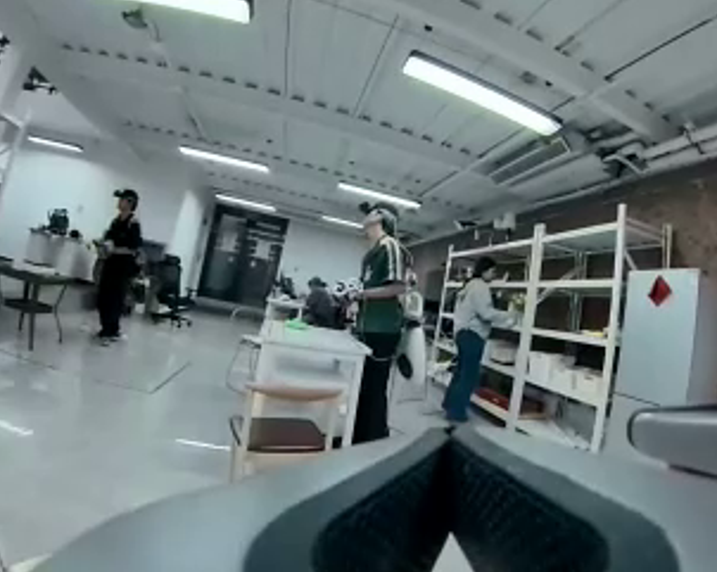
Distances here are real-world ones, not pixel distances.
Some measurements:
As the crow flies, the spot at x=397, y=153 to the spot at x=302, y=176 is 5.0 ft.
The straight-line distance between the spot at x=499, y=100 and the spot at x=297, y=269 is 12.5 ft.
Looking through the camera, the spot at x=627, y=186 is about 8.9 ft away.
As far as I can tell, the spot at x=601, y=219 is 9.9 ft from the camera.
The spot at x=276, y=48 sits 9.0 ft from the camera.
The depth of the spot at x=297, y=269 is 17.4 ft.
